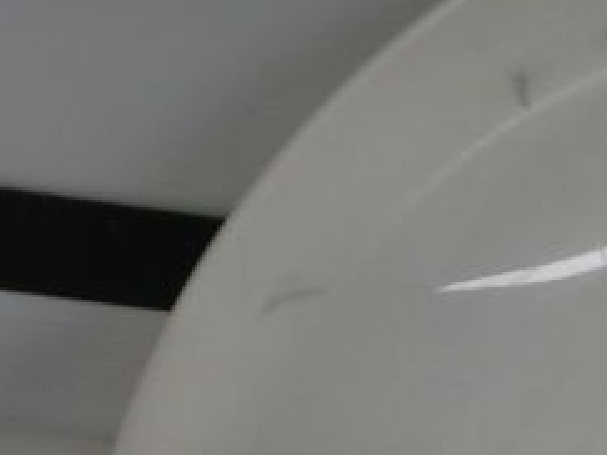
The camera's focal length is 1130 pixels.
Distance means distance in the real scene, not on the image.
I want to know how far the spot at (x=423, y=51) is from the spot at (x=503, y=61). 1.0 cm
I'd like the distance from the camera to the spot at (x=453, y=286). 13.2 cm
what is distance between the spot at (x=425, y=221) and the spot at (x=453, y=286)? 0.8 cm
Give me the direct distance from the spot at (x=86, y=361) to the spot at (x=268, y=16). 4.5 cm
